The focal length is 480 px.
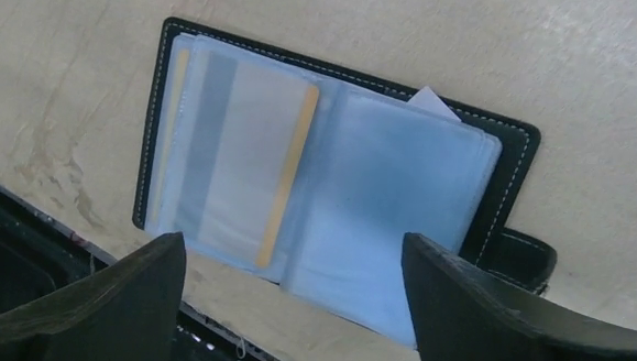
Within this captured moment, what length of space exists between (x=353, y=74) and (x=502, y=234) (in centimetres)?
8.4

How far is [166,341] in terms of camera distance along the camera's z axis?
0.420 feet

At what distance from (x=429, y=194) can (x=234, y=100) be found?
86 millimetres

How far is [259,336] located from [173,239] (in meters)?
0.119

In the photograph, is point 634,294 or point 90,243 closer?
point 634,294

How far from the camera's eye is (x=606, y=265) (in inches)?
7.09

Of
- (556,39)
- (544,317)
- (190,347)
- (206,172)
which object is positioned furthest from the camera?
(190,347)

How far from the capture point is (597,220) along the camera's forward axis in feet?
0.579

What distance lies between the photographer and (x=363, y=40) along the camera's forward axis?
18.4cm

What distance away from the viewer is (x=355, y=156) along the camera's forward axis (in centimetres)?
18.7

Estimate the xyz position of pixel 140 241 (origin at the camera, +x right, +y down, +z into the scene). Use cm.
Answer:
(-9.3, 3.2, 24.5)

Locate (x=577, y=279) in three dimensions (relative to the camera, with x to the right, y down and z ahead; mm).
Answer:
(97, 37, 184)

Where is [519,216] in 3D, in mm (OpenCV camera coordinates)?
(76, 13, 184)

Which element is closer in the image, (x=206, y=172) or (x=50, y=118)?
(x=206, y=172)

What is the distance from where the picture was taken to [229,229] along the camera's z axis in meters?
0.213

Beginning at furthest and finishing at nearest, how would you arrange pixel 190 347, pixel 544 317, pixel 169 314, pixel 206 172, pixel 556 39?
pixel 190 347 → pixel 206 172 → pixel 556 39 → pixel 169 314 → pixel 544 317

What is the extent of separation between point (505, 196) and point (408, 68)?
59 millimetres

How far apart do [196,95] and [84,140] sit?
0.082 metres

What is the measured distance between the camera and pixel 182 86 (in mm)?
199

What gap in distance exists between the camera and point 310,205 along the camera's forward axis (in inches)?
7.81

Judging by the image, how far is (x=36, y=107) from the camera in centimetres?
24.3

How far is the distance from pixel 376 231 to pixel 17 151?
20.4 centimetres

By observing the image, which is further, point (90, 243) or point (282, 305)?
point (90, 243)
